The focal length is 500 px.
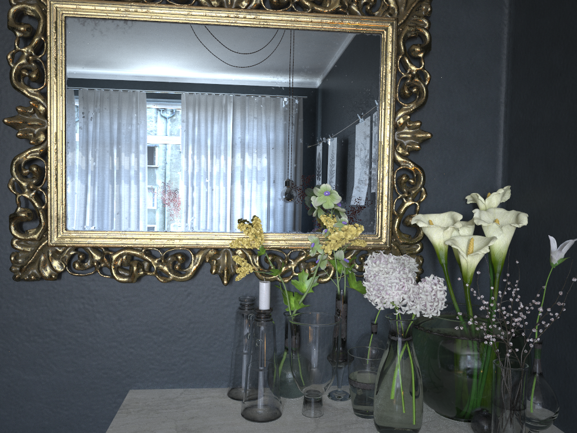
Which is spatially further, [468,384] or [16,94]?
[16,94]

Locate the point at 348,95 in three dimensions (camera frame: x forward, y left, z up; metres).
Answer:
(1.29, -0.16, 0.34)

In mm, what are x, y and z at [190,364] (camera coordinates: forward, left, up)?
(1310, 256, -367)

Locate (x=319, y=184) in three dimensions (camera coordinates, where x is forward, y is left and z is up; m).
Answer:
(1.30, -0.08, 0.10)

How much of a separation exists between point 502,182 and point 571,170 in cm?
28

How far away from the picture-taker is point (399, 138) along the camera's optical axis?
1.31 m

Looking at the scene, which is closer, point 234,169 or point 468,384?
point 468,384

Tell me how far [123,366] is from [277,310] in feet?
1.38

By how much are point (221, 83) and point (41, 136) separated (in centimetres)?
45

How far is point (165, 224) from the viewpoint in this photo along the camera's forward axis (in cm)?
126

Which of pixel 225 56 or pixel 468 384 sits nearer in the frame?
pixel 468 384

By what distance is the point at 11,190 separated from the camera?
120 centimetres

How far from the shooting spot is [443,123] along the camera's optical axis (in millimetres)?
1347

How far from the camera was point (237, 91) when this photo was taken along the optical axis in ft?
4.15

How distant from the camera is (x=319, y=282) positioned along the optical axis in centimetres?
130

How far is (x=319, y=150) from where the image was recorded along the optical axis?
4.25 ft

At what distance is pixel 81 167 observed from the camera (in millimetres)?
1236

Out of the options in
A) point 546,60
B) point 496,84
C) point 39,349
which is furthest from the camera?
point 496,84

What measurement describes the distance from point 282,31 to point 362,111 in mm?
285

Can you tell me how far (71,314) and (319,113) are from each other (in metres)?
0.82

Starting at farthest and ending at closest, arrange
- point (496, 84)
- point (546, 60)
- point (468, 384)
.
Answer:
point (496, 84) > point (546, 60) > point (468, 384)

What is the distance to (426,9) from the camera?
129 cm

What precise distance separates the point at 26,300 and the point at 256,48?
86cm
